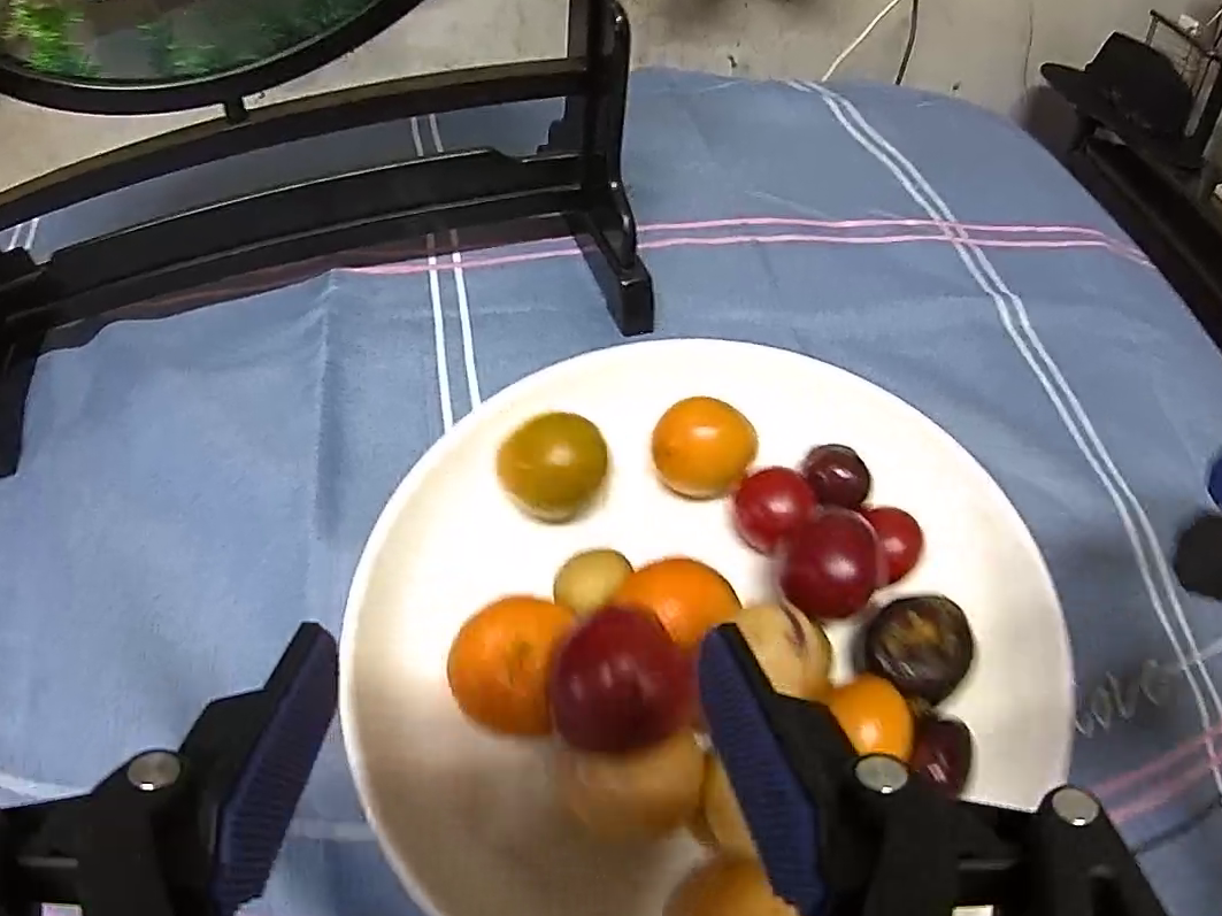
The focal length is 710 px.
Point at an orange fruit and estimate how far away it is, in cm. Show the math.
Location: (499, 663)
Edges: (491, 729), (519, 596)
Size in pixels = sqrt((519 - 491)^2 + (729 - 596)^2) = 136 px
Physical size: about 4.1 cm
Depth = focal length * physical size / size in pixels = 710 * 4.1 / 136 = 21.4 cm
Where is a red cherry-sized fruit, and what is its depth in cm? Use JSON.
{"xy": [620, 689], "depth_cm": 16.3}
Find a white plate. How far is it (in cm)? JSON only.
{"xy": [562, 911], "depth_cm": 17.7}
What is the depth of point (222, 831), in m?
0.07
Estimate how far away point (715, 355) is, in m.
0.28
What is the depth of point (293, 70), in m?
0.27
